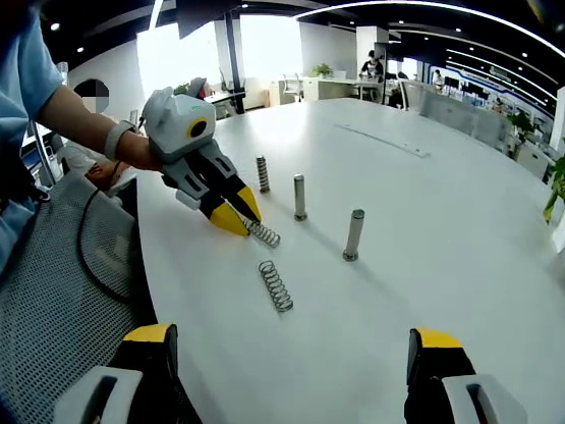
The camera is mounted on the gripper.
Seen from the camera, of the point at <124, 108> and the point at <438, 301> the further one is the point at <124, 108>.
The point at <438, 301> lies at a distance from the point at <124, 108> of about 463 centimetres.
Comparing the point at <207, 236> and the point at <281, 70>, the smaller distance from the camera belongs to the point at <207, 236>.
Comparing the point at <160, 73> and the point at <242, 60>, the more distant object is the point at <242, 60>.
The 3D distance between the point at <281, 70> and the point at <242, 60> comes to 102 centimetres.
